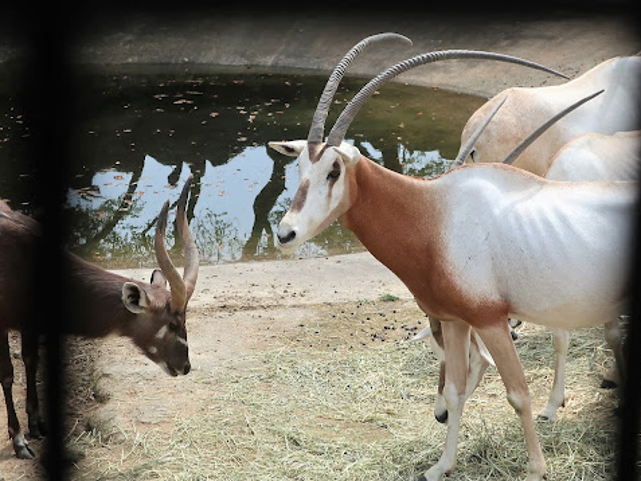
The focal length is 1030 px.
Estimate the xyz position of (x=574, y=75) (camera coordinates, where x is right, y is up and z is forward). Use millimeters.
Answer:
(3529, 2288, 14331)

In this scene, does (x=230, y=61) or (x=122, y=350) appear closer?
(x=122, y=350)

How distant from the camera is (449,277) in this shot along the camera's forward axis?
4.65 metres

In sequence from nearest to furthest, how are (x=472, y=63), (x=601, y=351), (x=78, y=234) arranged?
(x=601, y=351) < (x=78, y=234) < (x=472, y=63)

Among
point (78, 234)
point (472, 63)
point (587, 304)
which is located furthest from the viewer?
point (472, 63)

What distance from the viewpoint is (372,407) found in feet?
19.6

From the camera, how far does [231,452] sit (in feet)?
18.1

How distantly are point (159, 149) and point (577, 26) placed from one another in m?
6.86

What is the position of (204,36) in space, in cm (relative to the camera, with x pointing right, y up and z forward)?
(-207, 365, 1838)

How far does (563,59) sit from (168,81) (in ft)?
20.9

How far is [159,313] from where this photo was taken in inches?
224

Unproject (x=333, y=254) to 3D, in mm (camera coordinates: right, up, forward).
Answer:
(130, -137, 10003)

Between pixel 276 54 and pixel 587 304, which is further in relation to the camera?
pixel 276 54

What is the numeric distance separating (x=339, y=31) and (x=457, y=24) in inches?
80.2

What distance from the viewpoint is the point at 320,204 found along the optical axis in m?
4.52

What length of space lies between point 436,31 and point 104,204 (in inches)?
299

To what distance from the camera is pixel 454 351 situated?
5096 millimetres

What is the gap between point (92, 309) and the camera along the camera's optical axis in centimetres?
574

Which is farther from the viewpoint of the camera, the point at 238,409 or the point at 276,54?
the point at 276,54

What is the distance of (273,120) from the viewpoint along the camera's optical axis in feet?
47.4

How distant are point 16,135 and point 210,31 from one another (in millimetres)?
5659

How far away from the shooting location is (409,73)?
53.8ft

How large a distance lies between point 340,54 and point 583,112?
10099 millimetres
